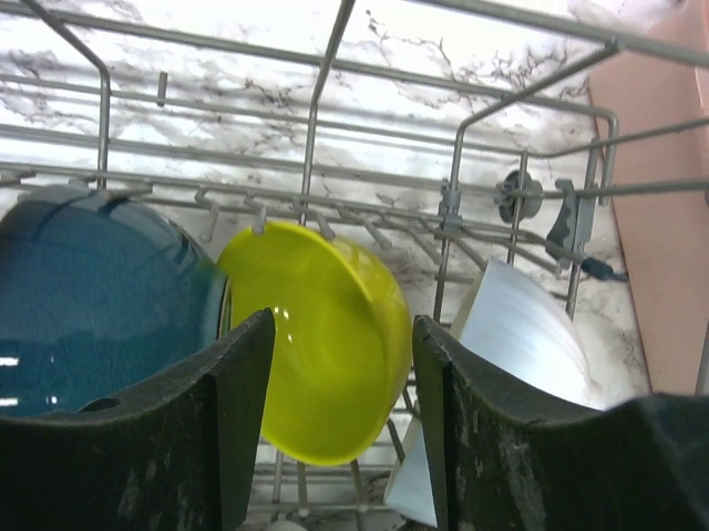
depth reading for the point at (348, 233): 29.6 cm.
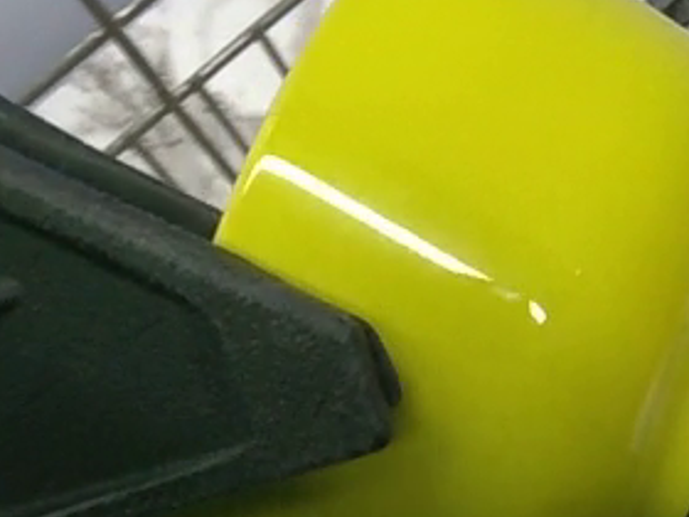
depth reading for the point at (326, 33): 10.1 cm.
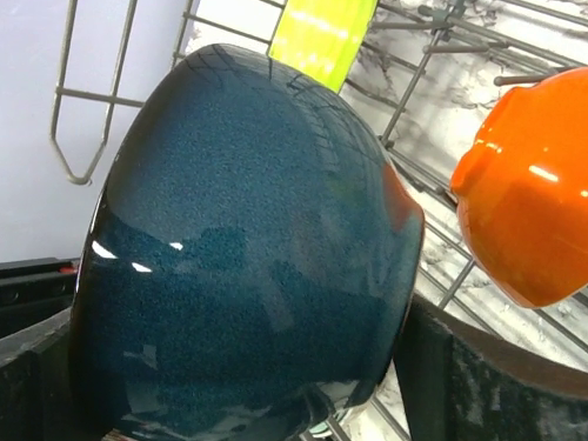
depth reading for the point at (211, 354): 9.0 cm.
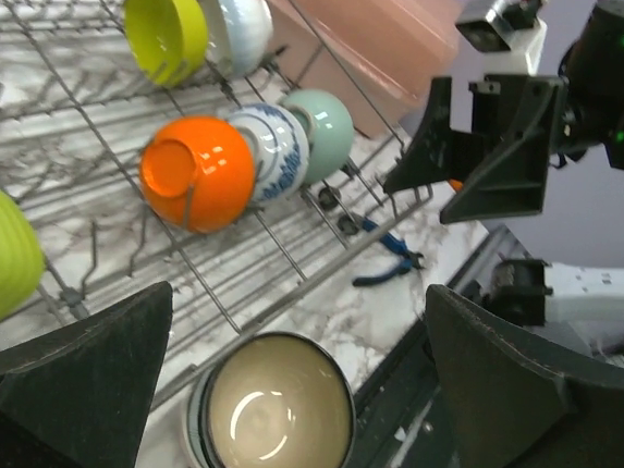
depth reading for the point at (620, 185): 71.0 cm.
